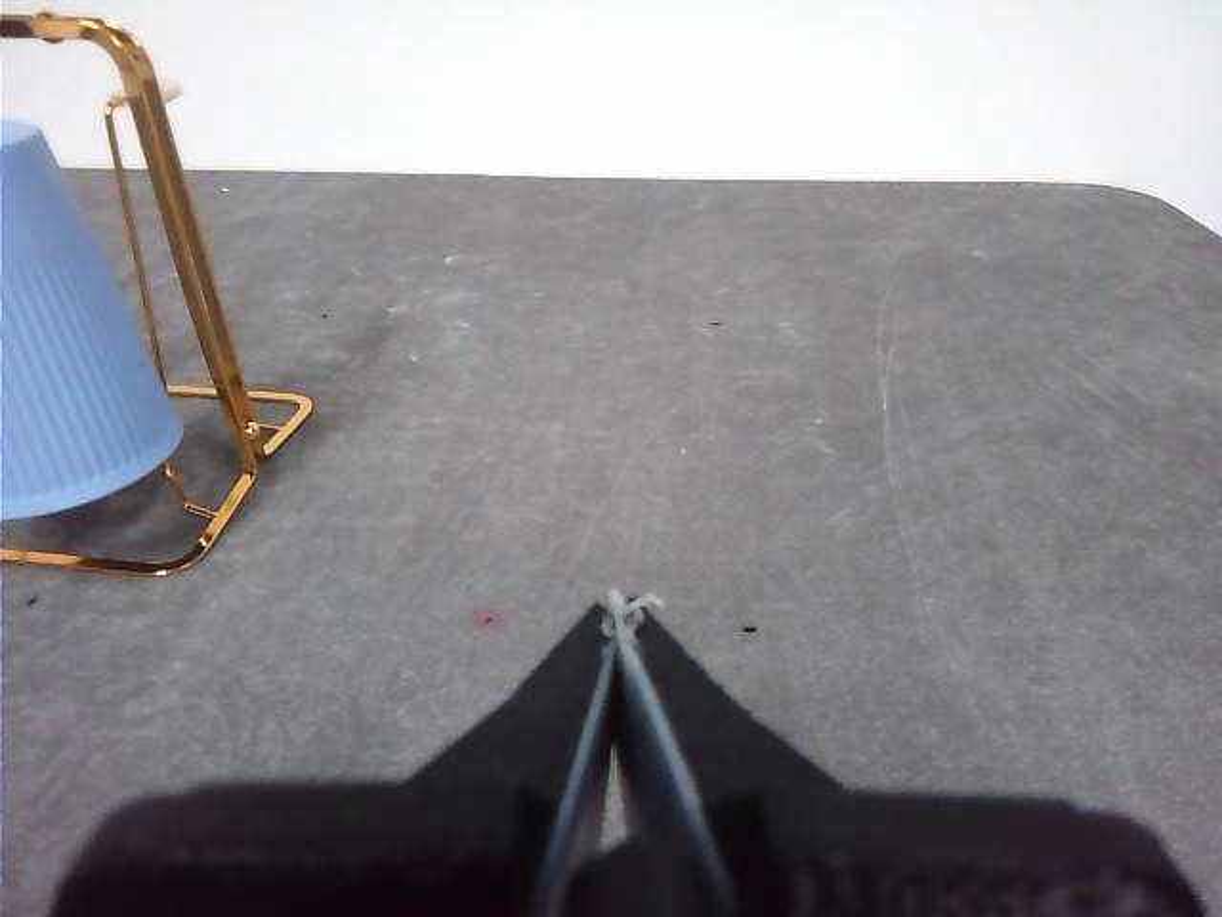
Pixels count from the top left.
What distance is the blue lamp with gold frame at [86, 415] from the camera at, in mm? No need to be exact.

271 millimetres.

